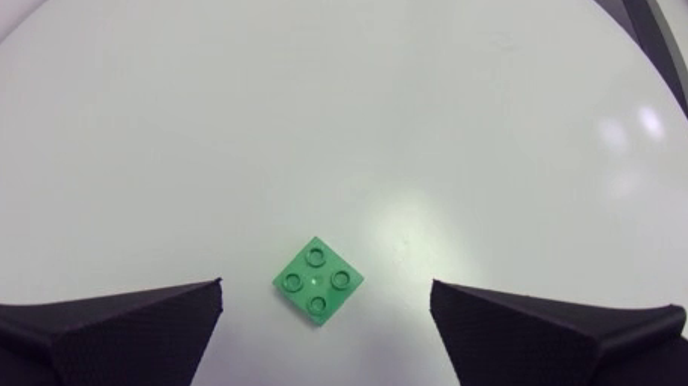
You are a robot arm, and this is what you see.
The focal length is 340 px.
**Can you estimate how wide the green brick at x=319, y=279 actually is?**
3.1cm

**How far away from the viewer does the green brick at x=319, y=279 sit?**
15.7cm

